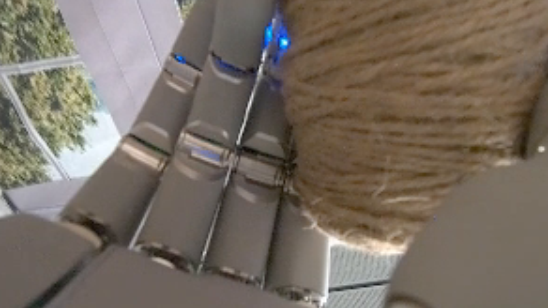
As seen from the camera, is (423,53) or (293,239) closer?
(423,53)

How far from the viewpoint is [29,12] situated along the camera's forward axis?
567 millimetres

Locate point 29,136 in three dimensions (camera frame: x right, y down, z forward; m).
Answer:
(-0.389, -0.025, 0.677)

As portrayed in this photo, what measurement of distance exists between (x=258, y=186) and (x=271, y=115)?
1.8cm

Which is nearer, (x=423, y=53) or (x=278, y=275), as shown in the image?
(x=423, y=53)

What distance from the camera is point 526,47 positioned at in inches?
3.29

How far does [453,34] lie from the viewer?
82mm

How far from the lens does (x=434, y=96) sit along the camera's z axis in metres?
0.085

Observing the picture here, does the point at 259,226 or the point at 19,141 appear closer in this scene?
the point at 259,226

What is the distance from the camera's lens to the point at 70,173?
0.725 meters

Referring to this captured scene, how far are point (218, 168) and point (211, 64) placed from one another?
0.025 m

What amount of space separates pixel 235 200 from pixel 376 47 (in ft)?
0.156

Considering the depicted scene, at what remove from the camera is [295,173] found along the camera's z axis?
110 millimetres

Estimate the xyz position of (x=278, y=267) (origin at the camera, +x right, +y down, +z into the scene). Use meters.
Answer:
(0.001, 0.027, 0.105)

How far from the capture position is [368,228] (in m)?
0.098

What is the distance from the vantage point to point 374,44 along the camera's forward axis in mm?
87
